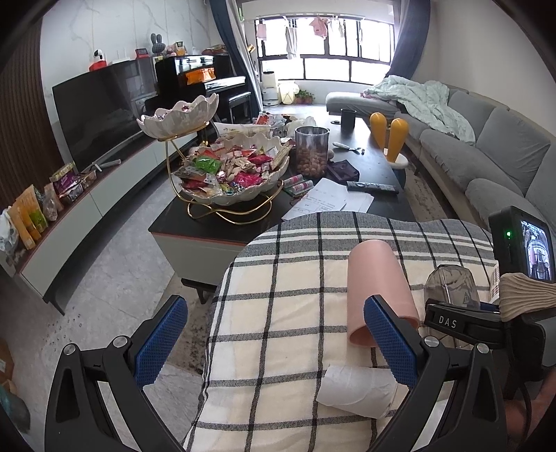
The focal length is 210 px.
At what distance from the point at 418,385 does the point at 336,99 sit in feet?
8.154

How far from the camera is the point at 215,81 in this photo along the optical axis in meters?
1.721

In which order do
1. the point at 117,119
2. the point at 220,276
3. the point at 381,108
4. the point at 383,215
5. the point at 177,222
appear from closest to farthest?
the point at 383,215
the point at 177,222
the point at 220,276
the point at 117,119
the point at 381,108

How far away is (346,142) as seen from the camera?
0.858m

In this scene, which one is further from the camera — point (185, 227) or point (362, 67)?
point (362, 67)

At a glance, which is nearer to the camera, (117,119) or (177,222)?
(177,222)

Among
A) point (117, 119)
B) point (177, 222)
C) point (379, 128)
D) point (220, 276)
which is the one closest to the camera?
point (177, 222)

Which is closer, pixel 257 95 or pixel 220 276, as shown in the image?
pixel 220 276

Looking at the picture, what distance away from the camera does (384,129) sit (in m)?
0.941

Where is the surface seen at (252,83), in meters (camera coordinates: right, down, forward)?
(-0.332, -2.168, 2.449)

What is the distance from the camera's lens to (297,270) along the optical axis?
0.277 m

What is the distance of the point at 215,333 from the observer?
220 mm

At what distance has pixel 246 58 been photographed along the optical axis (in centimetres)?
226.6

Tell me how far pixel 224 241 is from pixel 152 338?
0.396 metres

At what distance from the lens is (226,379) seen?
0.596ft

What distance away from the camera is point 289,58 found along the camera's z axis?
117.52 inches

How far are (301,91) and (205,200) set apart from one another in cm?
435.1

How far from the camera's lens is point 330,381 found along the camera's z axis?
144 millimetres

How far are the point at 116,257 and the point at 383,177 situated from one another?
139.2cm

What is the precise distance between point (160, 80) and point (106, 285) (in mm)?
1960

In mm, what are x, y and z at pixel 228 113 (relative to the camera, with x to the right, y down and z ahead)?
(-526, -1380, 2085)

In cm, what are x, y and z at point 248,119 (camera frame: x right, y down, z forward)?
(-38.8, -168.0, 273.9)

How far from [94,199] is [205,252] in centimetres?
103.4
